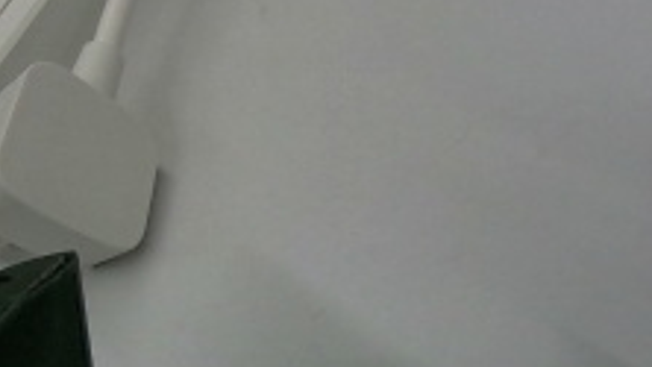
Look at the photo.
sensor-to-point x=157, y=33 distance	20cm.
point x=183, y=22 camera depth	20cm.
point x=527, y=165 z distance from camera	15cm.
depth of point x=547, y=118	15cm.
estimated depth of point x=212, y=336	13cm.
